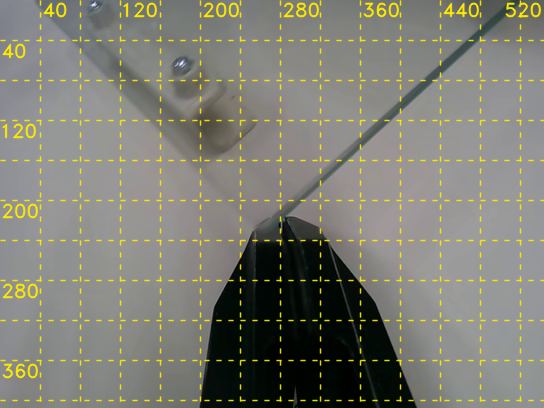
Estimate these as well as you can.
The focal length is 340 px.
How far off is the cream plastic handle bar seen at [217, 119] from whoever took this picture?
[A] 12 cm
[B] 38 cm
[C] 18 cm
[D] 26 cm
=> A
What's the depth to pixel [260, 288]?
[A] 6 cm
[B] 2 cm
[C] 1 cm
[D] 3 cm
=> A
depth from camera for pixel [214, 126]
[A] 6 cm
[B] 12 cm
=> B
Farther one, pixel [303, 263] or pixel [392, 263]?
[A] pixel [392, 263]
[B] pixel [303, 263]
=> A
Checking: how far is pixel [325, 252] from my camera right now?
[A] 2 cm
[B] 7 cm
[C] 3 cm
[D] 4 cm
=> B
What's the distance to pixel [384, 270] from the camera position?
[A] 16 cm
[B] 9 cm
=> B
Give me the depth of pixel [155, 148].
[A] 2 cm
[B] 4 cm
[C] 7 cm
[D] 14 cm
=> D
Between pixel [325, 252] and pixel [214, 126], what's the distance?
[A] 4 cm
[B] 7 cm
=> B
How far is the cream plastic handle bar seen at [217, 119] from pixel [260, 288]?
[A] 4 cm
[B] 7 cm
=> B
